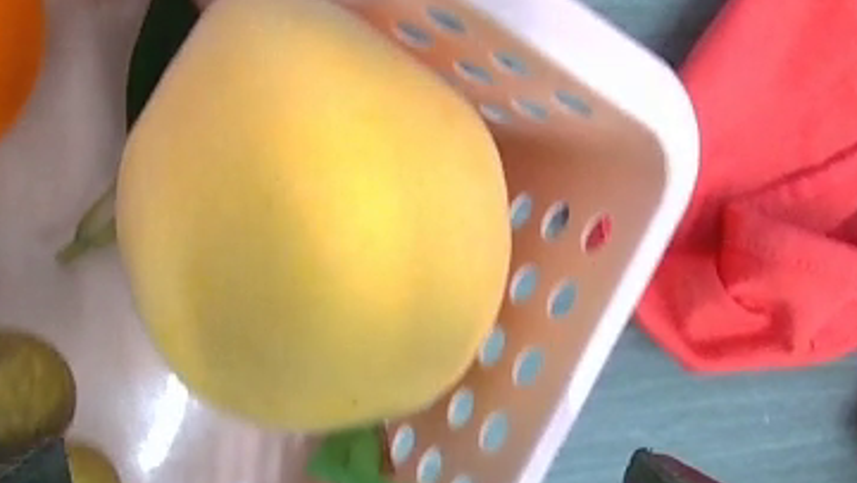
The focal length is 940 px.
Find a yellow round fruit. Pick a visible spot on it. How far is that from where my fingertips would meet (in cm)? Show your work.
Where the fingertips would meet: at (346, 462), depth ≈ 14.9 cm
Yellow round fruit: at (315, 234), depth ≈ 15.4 cm
Forward = object depth - fingertip depth = 15.4 - 14.9 = 0.5 cm
Right of the fingertips ≈ -0.5 cm
Down from the fingertips ≈ -3.7 cm
Straight-line distance = √(forward² + right² + down²) = √(0.5² + (-0.5)² + (-3.7)²) = 3.8 cm
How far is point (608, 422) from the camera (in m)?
0.28
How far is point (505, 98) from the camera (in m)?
0.19
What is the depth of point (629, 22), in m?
0.25
